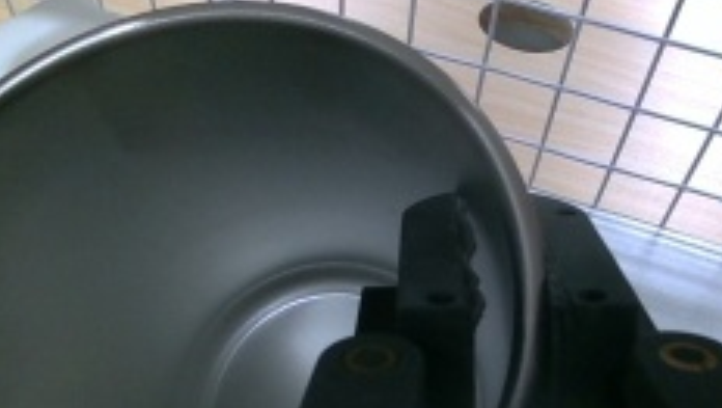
| the surface at x=188, y=29 ↔ the surface at x=334, y=319 distance | 0.081 m. |
| camera range to the surface at x=144, y=260 | 0.166 m. |
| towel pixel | Not in the image. |
